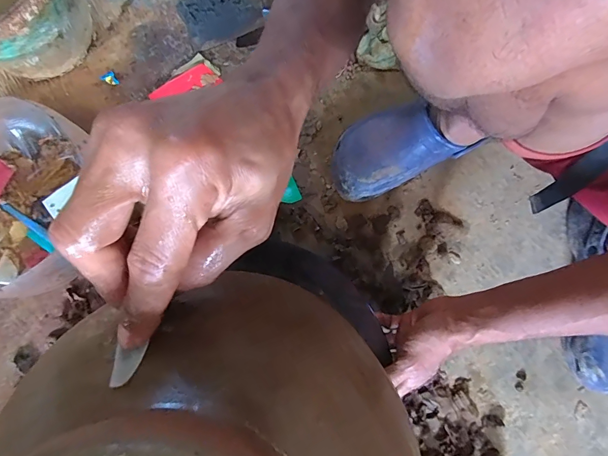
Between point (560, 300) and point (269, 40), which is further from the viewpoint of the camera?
point (560, 300)

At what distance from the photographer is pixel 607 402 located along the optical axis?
52.4 centimetres

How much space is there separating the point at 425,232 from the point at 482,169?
0.13 meters

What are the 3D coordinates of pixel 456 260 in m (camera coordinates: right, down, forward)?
(0.217, 0.045, 0.546)

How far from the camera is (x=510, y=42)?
141 mm

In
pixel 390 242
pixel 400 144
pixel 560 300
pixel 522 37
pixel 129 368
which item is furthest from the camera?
pixel 390 242

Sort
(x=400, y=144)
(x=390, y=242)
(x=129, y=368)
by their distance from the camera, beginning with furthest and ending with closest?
(x=390, y=242) > (x=400, y=144) > (x=129, y=368)

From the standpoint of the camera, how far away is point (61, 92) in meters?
0.55

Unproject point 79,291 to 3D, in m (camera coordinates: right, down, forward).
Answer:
(-0.320, 0.089, 0.508)

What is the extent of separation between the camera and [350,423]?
0.592 ft

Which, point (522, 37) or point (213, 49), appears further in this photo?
point (213, 49)

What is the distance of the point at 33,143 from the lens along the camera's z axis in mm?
511

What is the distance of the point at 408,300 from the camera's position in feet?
1.73

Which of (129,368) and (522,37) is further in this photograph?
(129,368)

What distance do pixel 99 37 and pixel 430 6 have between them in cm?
60.5

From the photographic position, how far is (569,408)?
1.707 feet

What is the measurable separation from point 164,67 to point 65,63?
0.15 metres

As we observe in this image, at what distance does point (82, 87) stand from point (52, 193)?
0.18 meters

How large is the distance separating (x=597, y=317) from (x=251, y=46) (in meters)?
0.55

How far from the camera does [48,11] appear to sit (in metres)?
0.44

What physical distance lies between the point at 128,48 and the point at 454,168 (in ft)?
1.80

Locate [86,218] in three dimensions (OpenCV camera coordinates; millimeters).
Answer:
(-86, -4, 140)

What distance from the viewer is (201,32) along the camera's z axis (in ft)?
1.75
